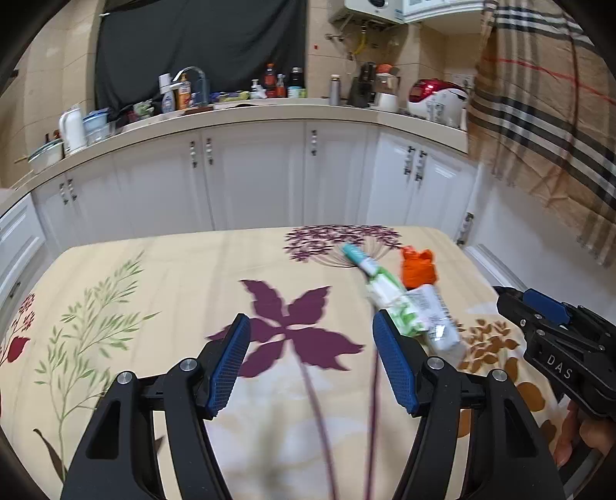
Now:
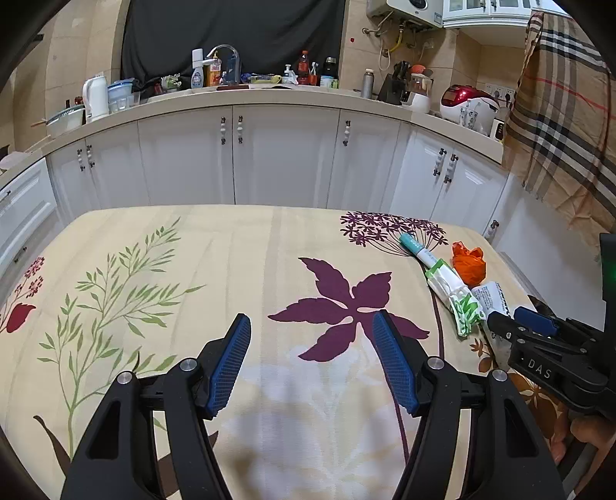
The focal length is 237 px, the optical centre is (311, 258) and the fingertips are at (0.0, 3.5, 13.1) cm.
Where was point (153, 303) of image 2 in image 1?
[119, 330]
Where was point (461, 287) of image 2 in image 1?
[398, 296]
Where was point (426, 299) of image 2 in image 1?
[364, 311]
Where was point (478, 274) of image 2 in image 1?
[426, 277]
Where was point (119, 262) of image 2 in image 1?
[94, 295]
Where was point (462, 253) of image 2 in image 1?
[410, 257]
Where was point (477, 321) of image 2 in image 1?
[417, 333]
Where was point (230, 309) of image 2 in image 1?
[177, 333]
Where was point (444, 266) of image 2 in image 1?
[381, 276]
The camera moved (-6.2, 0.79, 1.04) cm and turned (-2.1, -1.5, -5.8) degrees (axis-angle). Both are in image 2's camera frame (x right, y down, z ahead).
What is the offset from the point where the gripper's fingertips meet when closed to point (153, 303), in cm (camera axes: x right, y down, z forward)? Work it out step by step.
Same point in image 1: (119, 330)
Lens distortion: too large to triangulate
Estimated depth ~ 17.9 cm
Right of the camera ~ -14.5 cm
Down from the camera ~ 4.2 cm
From the fingertips = (right, down, depth) - fingertips = (-14.5, 4.2, 17.9) - (0.0, 3.5, 13.1) = (-14.5, 0.7, 4.8) cm
Is that point where the fingertips would close? no
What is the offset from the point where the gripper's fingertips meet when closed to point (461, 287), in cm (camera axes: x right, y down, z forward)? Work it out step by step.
Same point in image 1: (398, 296)
Lens distortion: too large to triangulate
Estimated depth ~ 19.9 cm
Right of the camera ~ 14.9 cm
Down from the camera ~ 2.9 cm
From the fingertips = (right, down, depth) - fingertips = (14.9, 2.9, 19.9) - (0.0, 3.5, 13.1) = (14.9, -0.6, 6.8) cm
Is that point where the fingertips would close? no
